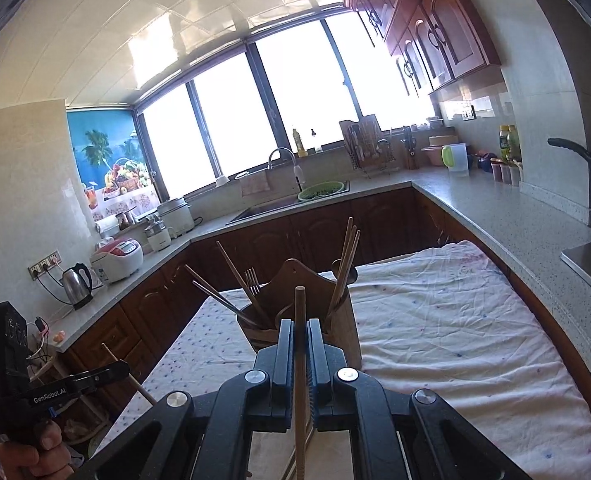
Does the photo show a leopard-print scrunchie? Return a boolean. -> false
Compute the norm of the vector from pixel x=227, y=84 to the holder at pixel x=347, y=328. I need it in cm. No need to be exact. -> 231
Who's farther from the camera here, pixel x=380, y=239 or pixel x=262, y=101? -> pixel x=262, y=101
